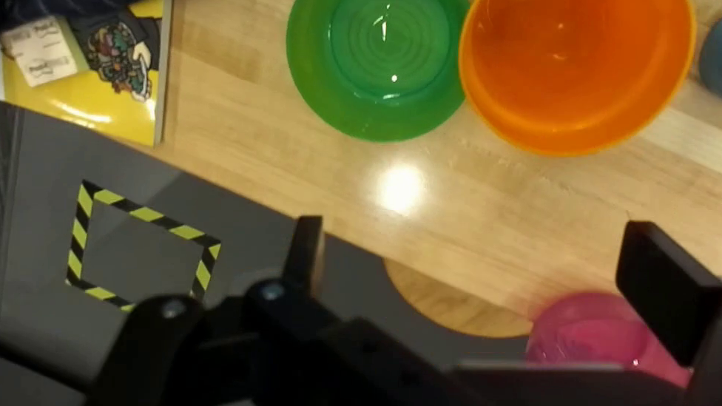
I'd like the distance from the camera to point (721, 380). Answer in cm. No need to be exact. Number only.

8

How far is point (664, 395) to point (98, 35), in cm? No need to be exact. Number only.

43

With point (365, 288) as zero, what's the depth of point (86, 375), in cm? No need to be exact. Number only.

45

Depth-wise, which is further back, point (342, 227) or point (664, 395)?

point (342, 227)

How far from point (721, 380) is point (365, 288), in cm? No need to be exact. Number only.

170

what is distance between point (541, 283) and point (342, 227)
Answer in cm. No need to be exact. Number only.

17

